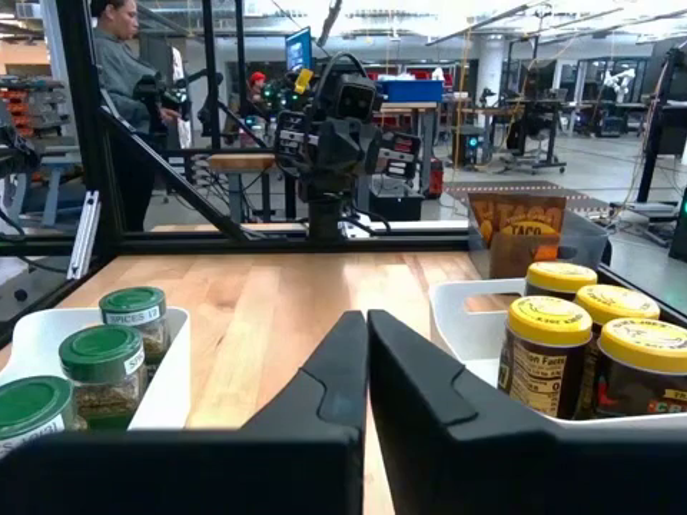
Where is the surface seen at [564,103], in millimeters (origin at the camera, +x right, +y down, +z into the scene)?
(2113, -1476, 4565)

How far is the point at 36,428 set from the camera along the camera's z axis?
19.6cm

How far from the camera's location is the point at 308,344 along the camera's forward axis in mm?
473

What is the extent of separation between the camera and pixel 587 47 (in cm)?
452.4

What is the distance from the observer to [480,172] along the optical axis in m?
4.675

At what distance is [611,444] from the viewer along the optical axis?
1.44 inches

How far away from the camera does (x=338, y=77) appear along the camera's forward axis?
2.020ft

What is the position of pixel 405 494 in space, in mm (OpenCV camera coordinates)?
(10, 40, 79)

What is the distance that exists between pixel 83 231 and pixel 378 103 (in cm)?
48.4

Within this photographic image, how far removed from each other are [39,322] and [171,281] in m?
0.269

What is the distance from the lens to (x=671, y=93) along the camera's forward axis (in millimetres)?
3934

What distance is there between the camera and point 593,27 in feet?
14.277

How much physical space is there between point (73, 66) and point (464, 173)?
4.296 metres

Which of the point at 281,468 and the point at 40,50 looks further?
the point at 40,50

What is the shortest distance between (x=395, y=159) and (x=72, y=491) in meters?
0.603

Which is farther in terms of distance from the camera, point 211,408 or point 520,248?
point 520,248

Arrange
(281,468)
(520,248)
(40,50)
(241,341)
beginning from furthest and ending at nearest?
1. (40,50)
2. (520,248)
3. (241,341)
4. (281,468)
